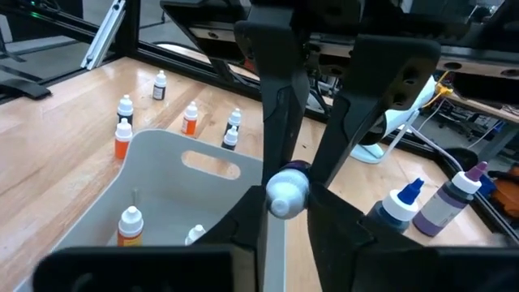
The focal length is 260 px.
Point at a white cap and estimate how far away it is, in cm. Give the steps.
Position in the image: (130, 222)
Opposite edges: (130, 206), (130, 236)
Size in the image = 236 - 206 = 30 px
Actual size: about 2.4 cm
Depth = focal length * actual size / size in the image = 260 * 2.4 / 30 = 20.8 cm
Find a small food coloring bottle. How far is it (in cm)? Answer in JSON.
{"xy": [123, 132], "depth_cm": 29.1}
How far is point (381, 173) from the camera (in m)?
0.463
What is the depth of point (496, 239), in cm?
39.8
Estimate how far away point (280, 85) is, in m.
0.122
